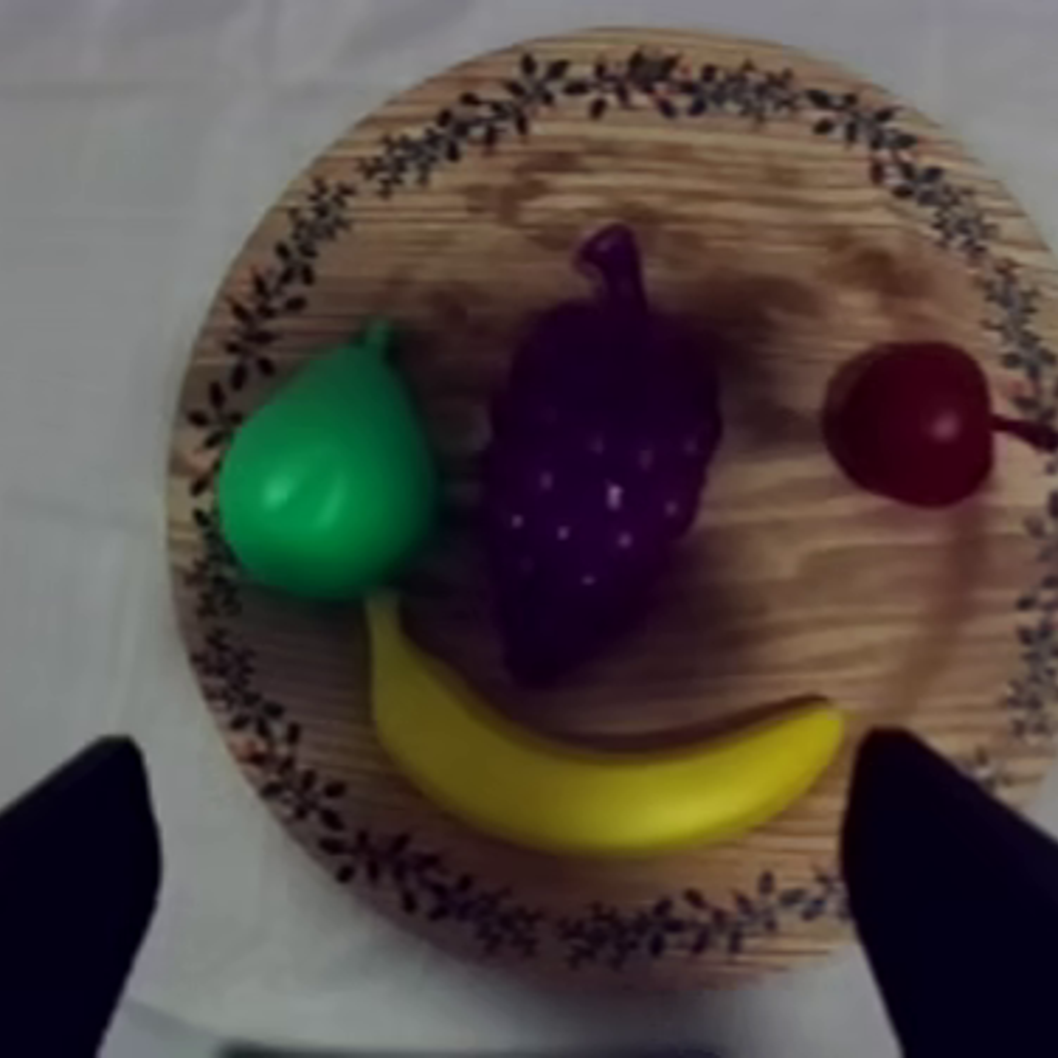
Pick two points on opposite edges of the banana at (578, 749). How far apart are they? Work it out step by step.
Real size ≈ 12.7 cm
Endpoints: (372, 699), (790, 802)
Apparent size = sqrt((790 - 372)^2 + (802 - 699)^2) = 431 px
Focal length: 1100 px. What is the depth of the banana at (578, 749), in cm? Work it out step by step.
Depth = focal length * real size / apparent size = 1100 * 12.7 / 431 = 32.4 cm
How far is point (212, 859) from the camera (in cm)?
35.1
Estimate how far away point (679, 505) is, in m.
0.29
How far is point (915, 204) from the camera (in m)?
0.32
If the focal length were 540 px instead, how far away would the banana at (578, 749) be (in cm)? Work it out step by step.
Depth = focal length * real size / apparent size = 540 * 12.7 / 431 = 15.9 cm
